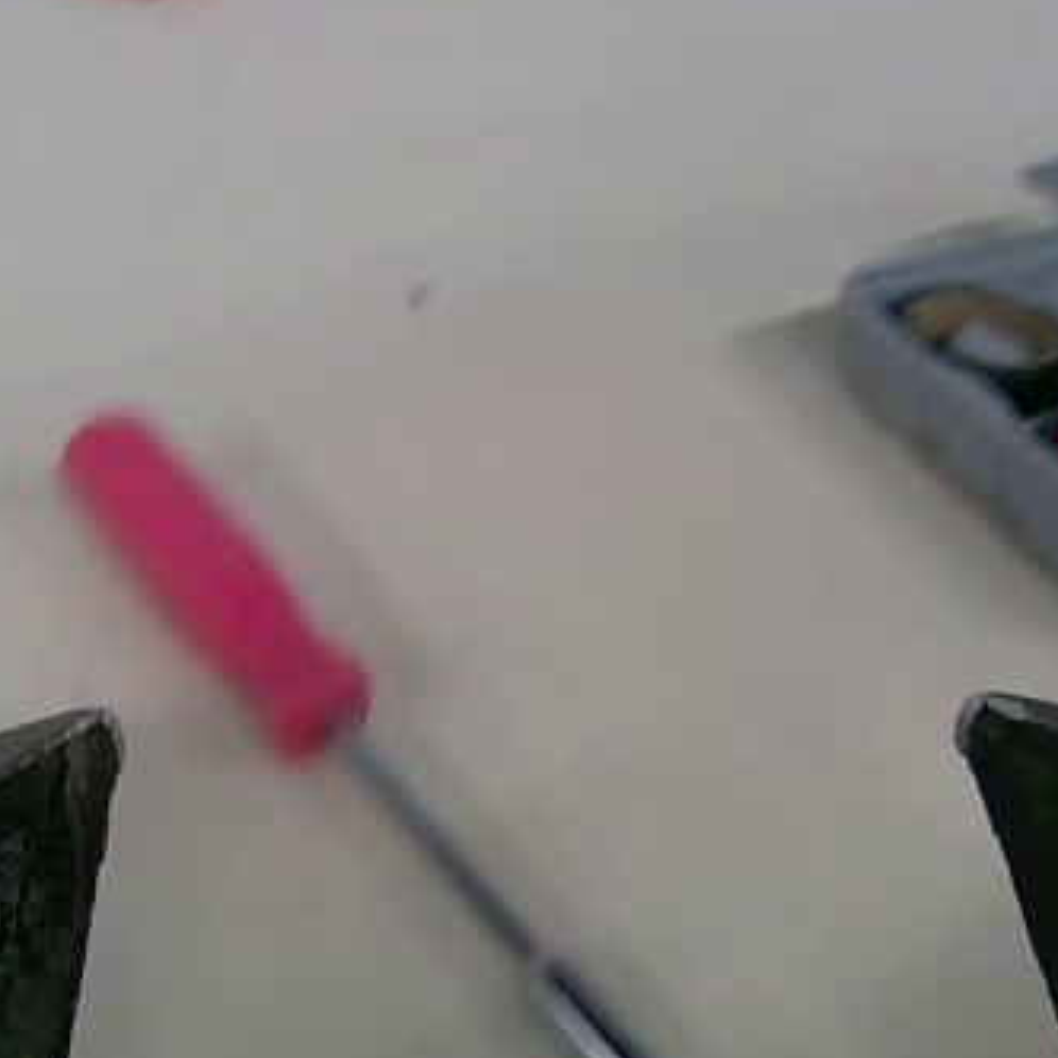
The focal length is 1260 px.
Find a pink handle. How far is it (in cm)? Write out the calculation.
Pixel: (211, 575)
Opposite edges: (173, 613), (257, 545)
Size in the image = √((257 - 173)² + (613 - 545)²) = 108 px
True size ≈ 1.9 cm
Distance from the camera = focal length × true size / size in the image = 1260 × 1.9 / 108 = 22.2 cm
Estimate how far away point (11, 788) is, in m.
0.08
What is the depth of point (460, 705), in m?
0.21
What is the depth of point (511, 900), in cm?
18.6
